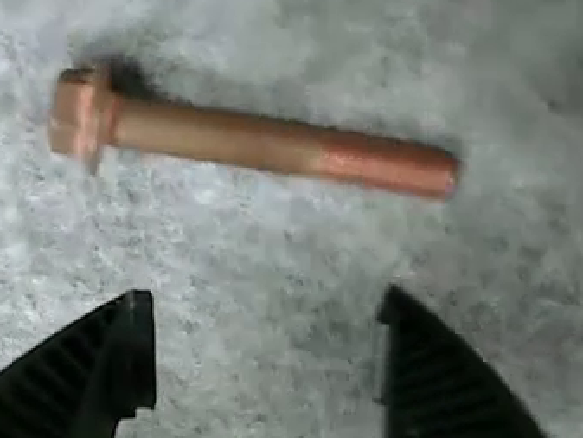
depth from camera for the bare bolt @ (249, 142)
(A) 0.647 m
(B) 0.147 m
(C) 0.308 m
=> B
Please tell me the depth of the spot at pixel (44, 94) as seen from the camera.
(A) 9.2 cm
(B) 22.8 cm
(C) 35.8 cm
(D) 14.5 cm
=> D
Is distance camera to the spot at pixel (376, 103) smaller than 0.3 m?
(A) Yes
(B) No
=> A
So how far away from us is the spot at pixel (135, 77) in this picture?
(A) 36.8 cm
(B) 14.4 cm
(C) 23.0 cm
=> B
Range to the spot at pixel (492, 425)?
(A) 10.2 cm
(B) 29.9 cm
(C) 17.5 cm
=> A
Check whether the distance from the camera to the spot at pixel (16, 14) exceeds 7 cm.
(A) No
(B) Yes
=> B
